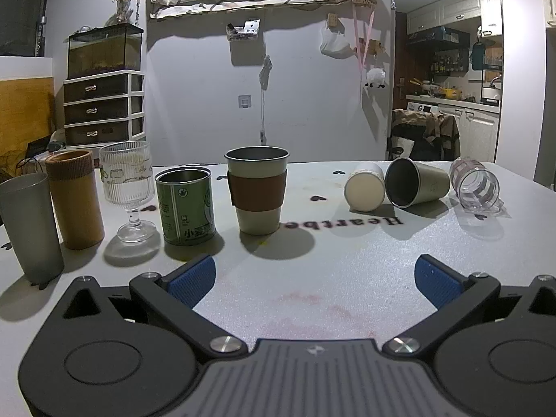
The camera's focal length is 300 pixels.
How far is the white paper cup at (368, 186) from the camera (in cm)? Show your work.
Physical size: about 6.1 cm
Opposite edges: (344, 186), (384, 186)
Size in the image = 384 - 344 = 40 px
Distance = focal length * physical size / size in the image = 300 * 6.1 / 40 = 45.8 cm
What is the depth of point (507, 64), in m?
1.716
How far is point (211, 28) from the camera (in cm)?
112.6
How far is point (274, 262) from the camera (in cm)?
33.1
